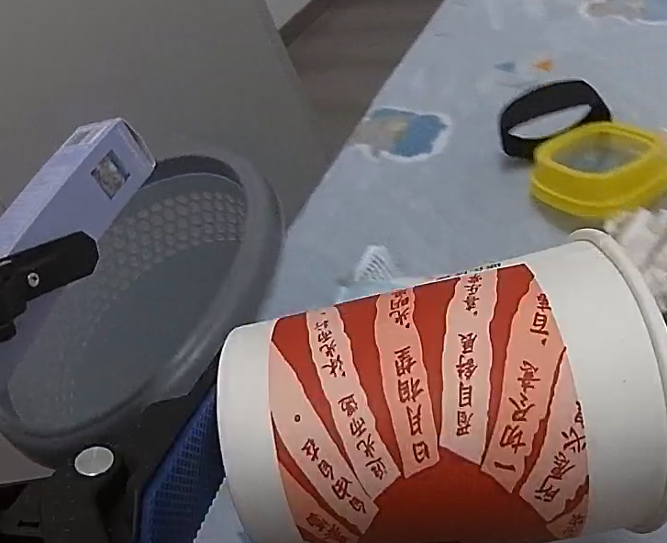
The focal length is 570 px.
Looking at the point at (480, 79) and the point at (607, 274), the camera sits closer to the point at (607, 274).
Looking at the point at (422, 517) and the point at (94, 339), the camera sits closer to the point at (422, 517).
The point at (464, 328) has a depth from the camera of 8.7 centimetres.
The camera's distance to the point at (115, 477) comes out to 7.8 centimetres.
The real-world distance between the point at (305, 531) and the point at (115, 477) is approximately 3.4 centimetres.
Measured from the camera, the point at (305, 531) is 9.3 centimetres away.
